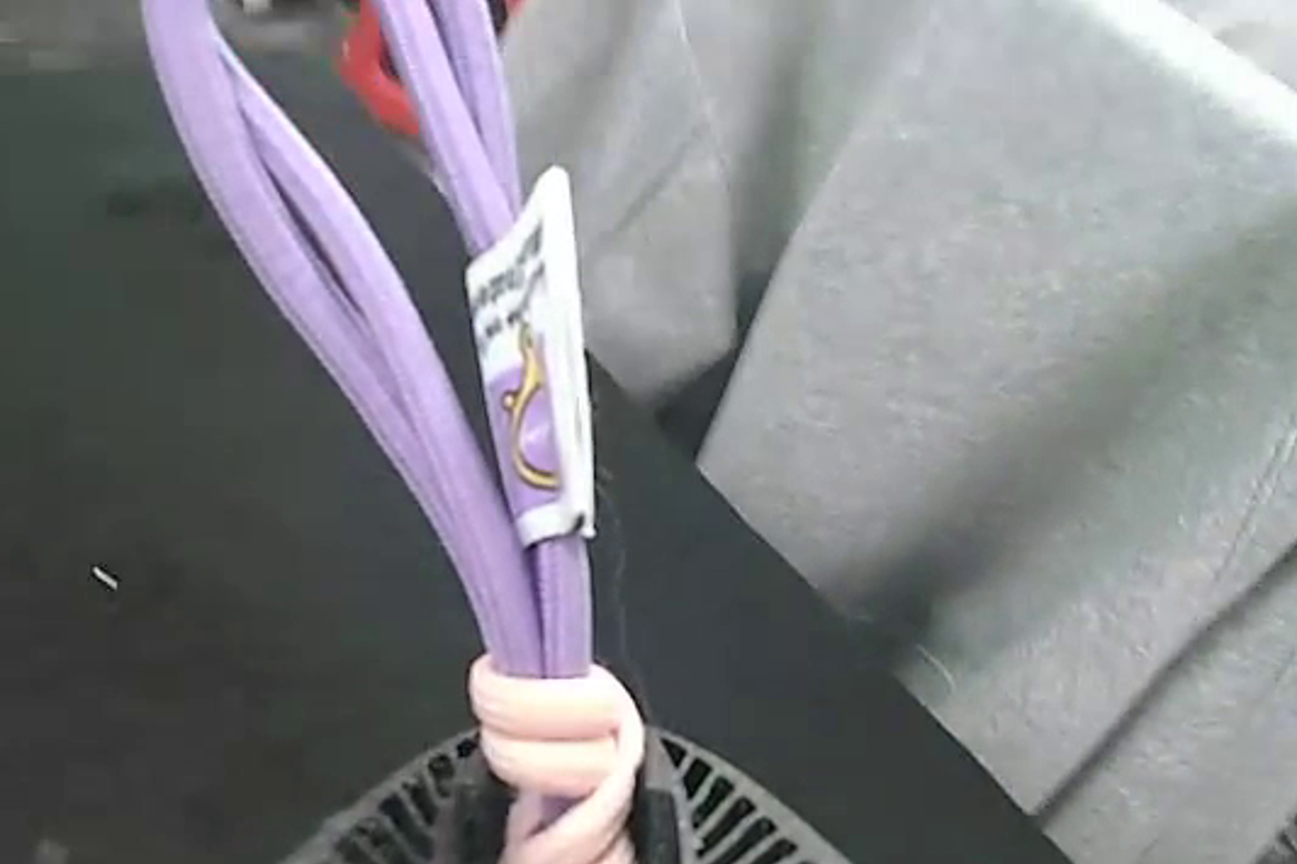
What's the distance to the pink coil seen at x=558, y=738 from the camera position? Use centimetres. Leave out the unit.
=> 11.9
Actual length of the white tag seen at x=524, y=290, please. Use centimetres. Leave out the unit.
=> 3.1
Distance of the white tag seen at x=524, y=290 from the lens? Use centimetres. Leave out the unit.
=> 10.4
